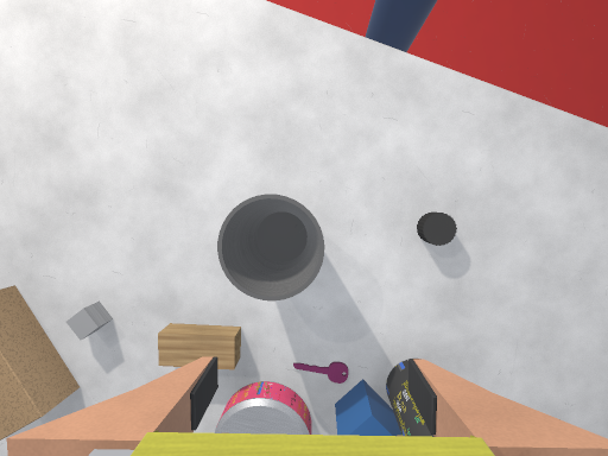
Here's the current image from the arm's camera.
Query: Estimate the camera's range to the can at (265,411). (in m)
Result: Roughly 0.276 meters
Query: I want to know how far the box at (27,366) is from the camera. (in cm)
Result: Roughly 28.5 centimeters
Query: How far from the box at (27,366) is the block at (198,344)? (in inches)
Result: Roughly 5.9 inches
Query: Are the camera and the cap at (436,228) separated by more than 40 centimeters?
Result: No
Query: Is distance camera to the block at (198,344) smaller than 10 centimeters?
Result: No
